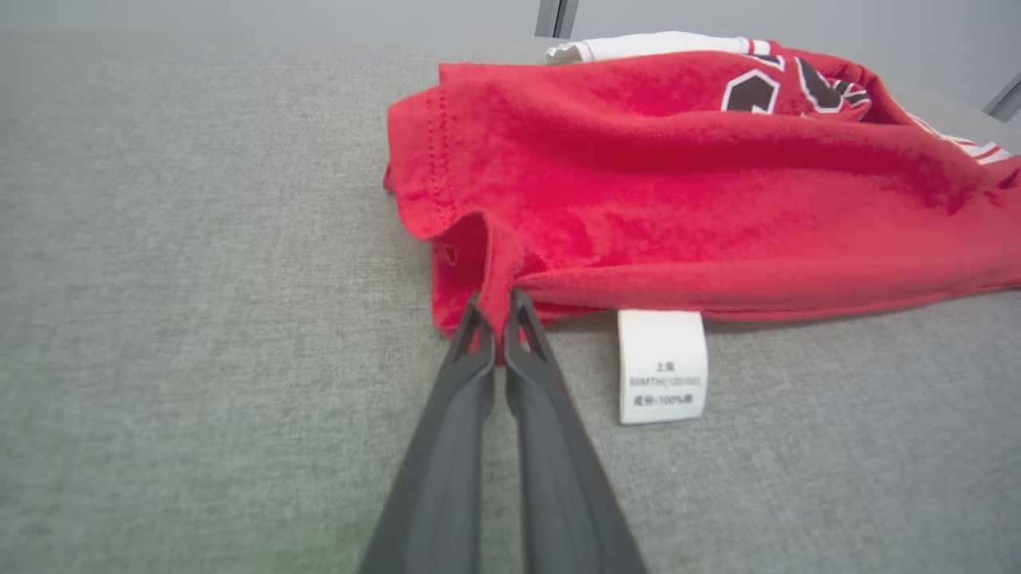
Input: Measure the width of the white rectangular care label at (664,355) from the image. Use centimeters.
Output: That'd be about 2.5 centimeters.
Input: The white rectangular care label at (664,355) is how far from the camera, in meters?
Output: Depth: 0.108 meters.
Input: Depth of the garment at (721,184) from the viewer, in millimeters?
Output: Roughly 150 millimeters from the viewpoint.
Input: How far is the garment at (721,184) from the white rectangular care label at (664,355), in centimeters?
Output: Roughly 8.1 centimeters.
